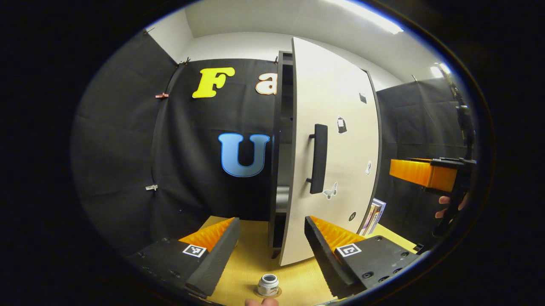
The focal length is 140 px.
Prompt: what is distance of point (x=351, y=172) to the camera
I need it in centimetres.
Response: I'd estimate 33.9 centimetres.

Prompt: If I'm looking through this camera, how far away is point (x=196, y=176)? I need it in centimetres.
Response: Looks like 82.4 centimetres.

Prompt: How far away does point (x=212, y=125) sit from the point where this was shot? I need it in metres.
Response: It's about 0.838 metres away.

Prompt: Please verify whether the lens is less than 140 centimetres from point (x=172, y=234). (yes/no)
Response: Yes

